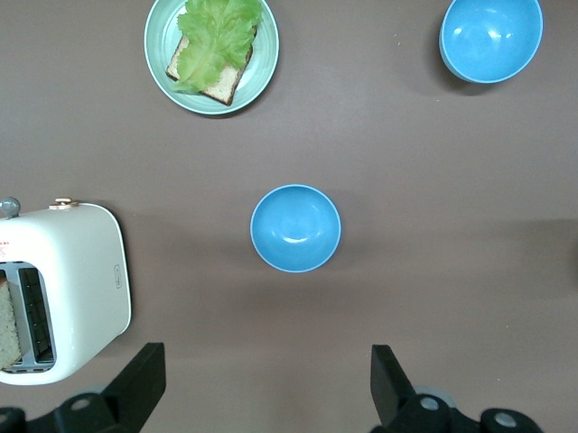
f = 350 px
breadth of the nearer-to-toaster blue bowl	13.8 centimeters.
